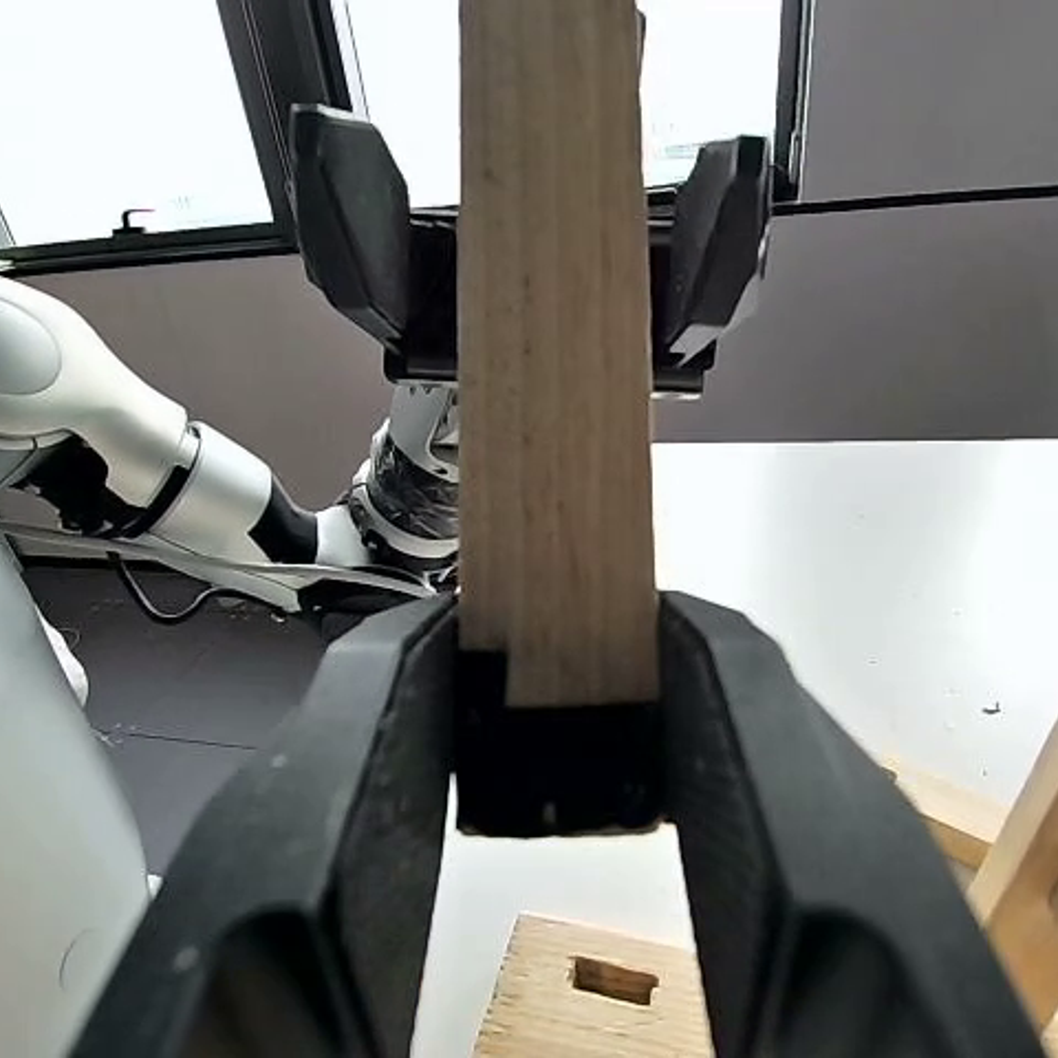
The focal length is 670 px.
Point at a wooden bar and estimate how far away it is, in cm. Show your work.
Position in the image: (552, 236)
Edges: (459, 352), (649, 352)
Size in pixels = 649 - 459 = 190 px
Physical size ≈ 2.9 cm
Distance = focal length * physical size / size in pixels = 670 * 2.9 / 190 = 10.2 cm
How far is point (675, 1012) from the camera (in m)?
0.281
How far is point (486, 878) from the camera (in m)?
0.368
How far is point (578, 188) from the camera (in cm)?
10.5
